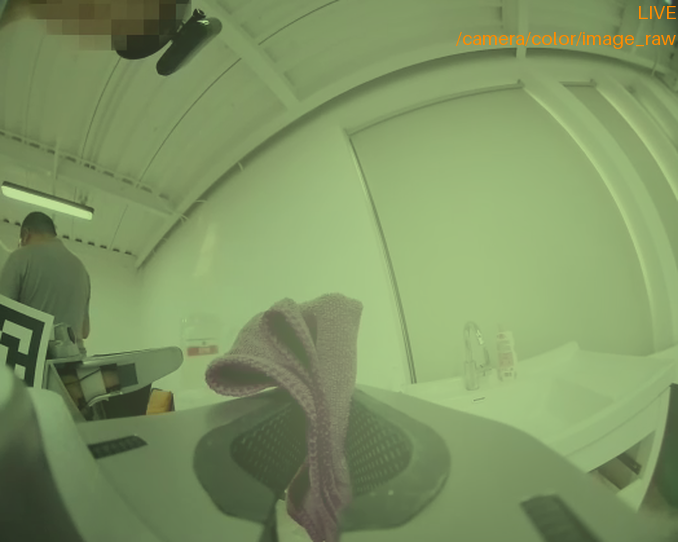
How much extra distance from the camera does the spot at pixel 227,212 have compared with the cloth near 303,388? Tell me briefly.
Approximately 151.9 cm.

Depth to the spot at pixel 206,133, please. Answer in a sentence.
The spot at pixel 206,133 sits about 136.2 cm away.

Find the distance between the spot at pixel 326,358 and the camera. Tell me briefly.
Roughly 6.9 cm.

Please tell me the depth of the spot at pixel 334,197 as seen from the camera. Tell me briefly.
Roughly 112.7 cm from the viewpoint.

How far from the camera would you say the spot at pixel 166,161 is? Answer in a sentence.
Its depth is about 142.4 cm.

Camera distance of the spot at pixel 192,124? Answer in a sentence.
It's 123.3 cm away.

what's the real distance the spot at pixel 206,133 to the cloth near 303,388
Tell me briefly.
About 216.7 cm, straight-line.

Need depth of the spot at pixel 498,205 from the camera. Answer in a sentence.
It's roughly 88.5 cm from the lens.

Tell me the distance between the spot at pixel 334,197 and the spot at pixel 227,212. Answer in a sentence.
It's about 107.5 cm.

